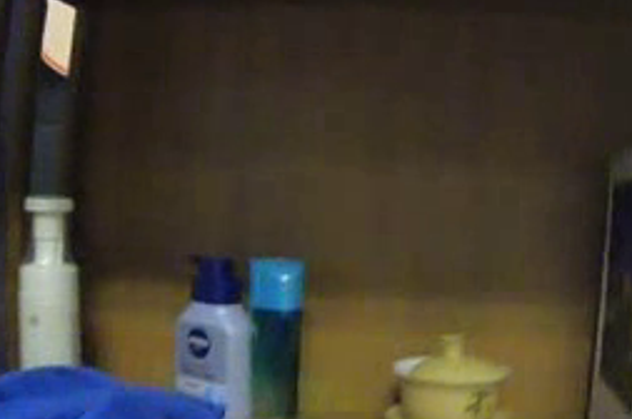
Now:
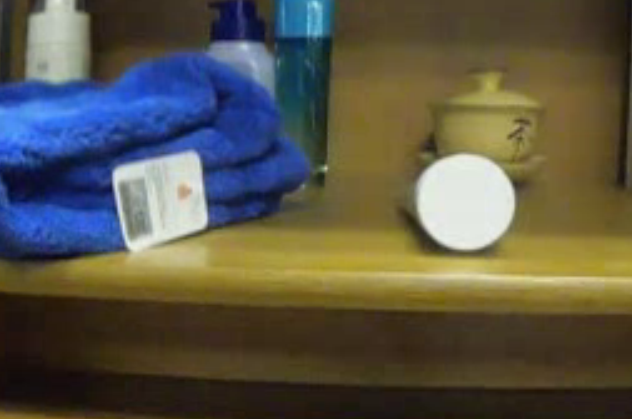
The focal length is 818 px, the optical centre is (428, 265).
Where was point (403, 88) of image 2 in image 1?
[374, 338]
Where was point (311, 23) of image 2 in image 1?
[282, 296]
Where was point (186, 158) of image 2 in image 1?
out of view
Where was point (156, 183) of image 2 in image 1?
out of view
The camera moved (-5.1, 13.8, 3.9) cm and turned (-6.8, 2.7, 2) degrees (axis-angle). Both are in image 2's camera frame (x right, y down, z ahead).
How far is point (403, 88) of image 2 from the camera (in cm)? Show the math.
Same point in image 1: (374, 338)
Lens distortion: too large to triangulate
Depth by eye ≈ 61.2 cm
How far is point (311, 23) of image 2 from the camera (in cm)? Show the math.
Same point in image 1: (282, 296)
Lens distortion: too large to triangulate
Depth by eye ≈ 50.5 cm
